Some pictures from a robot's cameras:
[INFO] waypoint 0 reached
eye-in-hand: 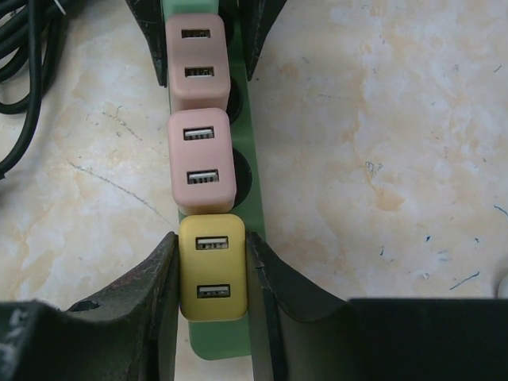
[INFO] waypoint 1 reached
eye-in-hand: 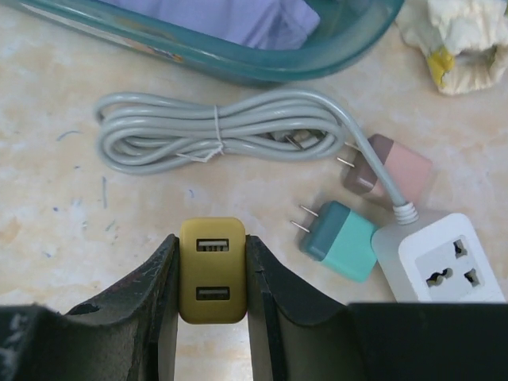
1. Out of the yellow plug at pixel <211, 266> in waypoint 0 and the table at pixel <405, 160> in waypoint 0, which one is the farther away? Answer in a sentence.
It's the table.
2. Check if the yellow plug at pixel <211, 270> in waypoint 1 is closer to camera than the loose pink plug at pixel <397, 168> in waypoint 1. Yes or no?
Yes.
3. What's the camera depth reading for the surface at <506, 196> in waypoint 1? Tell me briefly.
Maybe 27.4 centimeters.
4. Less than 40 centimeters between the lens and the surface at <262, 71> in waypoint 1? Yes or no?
Yes.
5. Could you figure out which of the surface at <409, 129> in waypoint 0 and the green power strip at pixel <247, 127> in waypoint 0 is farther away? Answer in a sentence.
It would be the surface at <409, 129> in waypoint 0.
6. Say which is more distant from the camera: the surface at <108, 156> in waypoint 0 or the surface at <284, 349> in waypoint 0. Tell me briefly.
The surface at <108, 156> in waypoint 0, I'd say.
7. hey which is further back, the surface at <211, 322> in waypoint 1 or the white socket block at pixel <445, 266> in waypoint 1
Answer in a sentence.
I'd go with the white socket block at pixel <445, 266> in waypoint 1.
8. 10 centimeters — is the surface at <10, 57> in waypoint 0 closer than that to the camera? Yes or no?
No.
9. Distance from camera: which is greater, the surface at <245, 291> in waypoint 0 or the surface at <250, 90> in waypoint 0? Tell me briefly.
the surface at <250, 90> in waypoint 0
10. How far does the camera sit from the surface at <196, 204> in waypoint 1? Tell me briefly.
About 25.5 centimeters.
